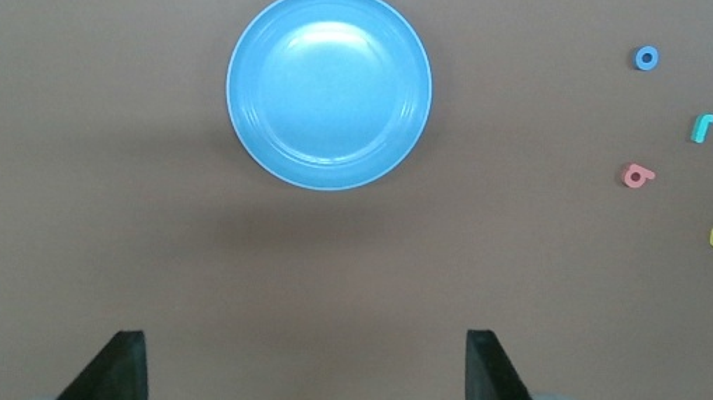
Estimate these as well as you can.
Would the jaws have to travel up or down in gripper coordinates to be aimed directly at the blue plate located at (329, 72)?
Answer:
up
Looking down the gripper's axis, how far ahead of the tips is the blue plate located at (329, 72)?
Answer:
roughly 15.2 in
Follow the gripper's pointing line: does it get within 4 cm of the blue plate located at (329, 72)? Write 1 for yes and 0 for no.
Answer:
0
